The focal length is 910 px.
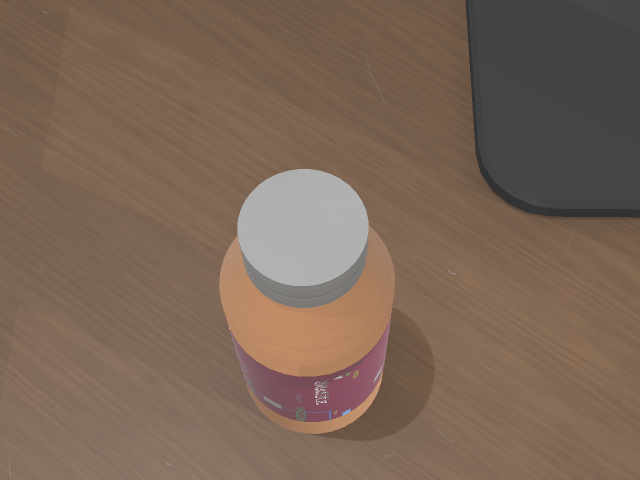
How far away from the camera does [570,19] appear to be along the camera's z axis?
1.135 feet

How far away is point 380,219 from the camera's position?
321mm

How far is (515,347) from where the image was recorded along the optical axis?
300 millimetres

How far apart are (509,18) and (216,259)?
0.146 m

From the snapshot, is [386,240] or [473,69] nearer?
[386,240]

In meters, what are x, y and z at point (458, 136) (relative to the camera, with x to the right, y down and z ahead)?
(0.051, -0.038, 0.336)

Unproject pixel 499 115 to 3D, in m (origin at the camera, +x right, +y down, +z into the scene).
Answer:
(0.065, -0.045, 0.328)

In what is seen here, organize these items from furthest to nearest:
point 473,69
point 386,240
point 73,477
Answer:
point 473,69, point 386,240, point 73,477

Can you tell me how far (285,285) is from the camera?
20.1 cm

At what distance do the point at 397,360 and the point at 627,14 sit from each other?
163 millimetres

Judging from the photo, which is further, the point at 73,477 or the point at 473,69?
the point at 473,69

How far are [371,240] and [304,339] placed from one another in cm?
3.0

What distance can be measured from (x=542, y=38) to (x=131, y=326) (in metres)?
0.185

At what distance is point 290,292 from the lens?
20.4cm

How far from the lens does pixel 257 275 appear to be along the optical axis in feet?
0.672

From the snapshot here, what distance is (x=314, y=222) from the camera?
0.207 meters

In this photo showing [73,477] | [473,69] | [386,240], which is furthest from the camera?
[473,69]

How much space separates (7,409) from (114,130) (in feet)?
0.358

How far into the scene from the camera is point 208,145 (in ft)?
1.102

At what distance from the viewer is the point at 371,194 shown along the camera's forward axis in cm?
32.6

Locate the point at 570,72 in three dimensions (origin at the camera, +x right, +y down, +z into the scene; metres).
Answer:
(0.093, -0.062, 0.335)

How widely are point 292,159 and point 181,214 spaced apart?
0.149ft

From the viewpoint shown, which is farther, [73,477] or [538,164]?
[538,164]
